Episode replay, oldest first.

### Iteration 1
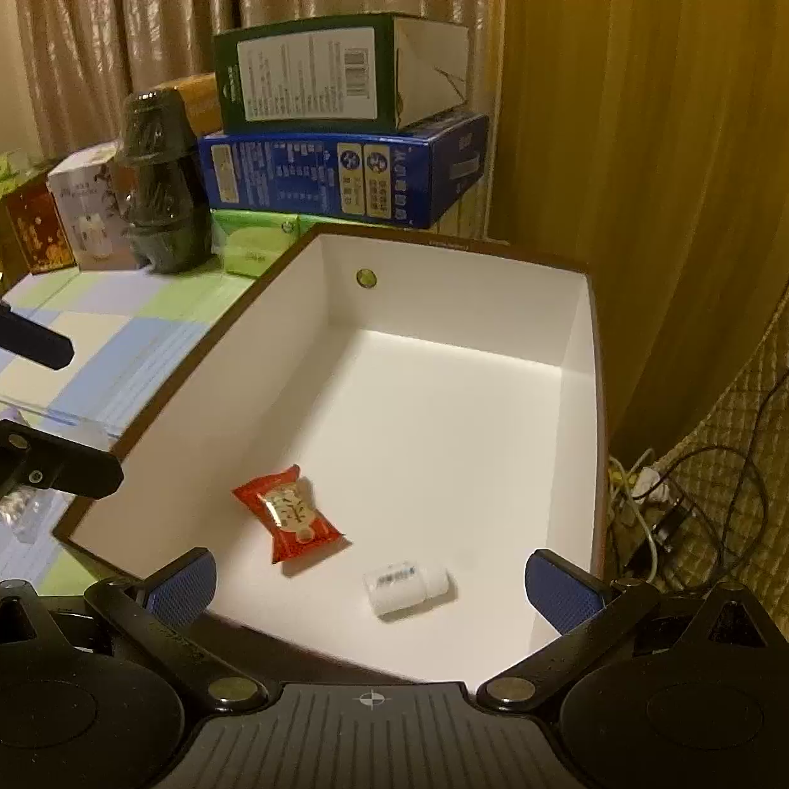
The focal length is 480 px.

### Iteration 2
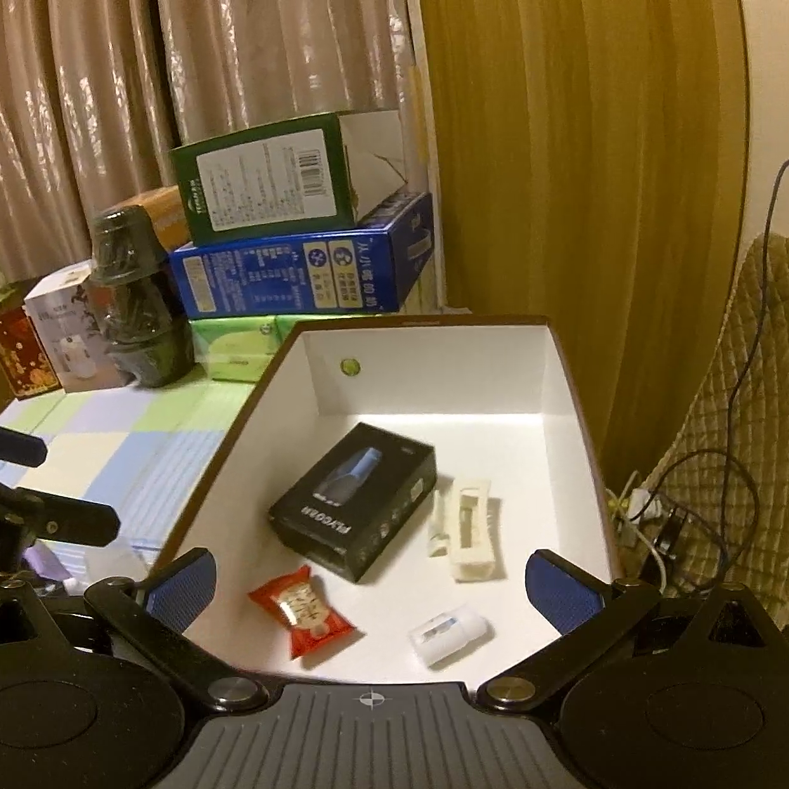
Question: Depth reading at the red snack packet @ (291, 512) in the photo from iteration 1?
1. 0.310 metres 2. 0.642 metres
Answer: 1. 0.310 metres

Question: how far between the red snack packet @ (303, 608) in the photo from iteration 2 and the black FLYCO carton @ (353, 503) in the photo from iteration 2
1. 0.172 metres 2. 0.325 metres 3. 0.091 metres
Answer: 3. 0.091 metres

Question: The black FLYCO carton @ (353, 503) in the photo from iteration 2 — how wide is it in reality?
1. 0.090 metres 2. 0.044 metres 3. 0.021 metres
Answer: 1. 0.090 metres

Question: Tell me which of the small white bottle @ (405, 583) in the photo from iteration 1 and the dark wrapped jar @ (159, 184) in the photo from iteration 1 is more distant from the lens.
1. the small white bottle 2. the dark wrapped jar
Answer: 2. the dark wrapped jar

